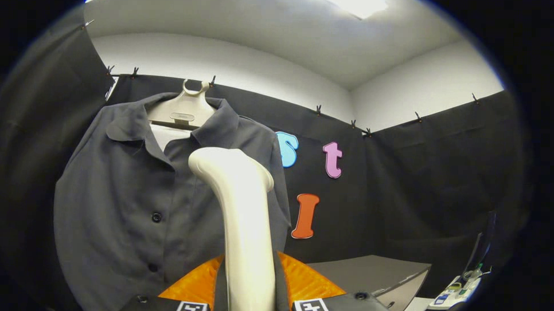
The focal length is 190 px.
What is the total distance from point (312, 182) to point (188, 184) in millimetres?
975

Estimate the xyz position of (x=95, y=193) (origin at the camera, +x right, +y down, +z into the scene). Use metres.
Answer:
(-0.283, 0.058, 0.185)

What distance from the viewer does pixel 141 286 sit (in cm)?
15.8

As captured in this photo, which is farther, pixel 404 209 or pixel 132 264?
pixel 404 209

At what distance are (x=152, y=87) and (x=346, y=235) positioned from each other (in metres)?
1.75

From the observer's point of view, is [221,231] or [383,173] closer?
[221,231]

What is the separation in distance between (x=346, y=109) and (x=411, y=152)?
1.47 m

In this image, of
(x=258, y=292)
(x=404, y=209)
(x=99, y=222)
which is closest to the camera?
(x=258, y=292)

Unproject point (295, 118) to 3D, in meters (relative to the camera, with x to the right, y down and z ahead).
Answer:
(0.128, -0.296, 1.273)

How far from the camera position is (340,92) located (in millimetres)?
2552

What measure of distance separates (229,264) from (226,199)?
0.184 feet

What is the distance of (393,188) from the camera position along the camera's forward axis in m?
1.22

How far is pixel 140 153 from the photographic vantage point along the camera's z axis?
0.814ft

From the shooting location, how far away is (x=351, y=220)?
1.22m

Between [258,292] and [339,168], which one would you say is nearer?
[258,292]

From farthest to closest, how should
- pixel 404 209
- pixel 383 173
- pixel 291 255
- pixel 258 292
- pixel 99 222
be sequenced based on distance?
pixel 383 173 > pixel 404 209 > pixel 291 255 > pixel 99 222 > pixel 258 292

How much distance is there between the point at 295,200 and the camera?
1074 mm

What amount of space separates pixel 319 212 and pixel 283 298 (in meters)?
1.14

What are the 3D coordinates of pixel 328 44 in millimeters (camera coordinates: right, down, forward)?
(694, -1602, 1878)

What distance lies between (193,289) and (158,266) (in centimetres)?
20.3

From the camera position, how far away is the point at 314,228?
1.08 m

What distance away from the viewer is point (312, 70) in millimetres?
2418

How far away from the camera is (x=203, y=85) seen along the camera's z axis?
1.218 feet
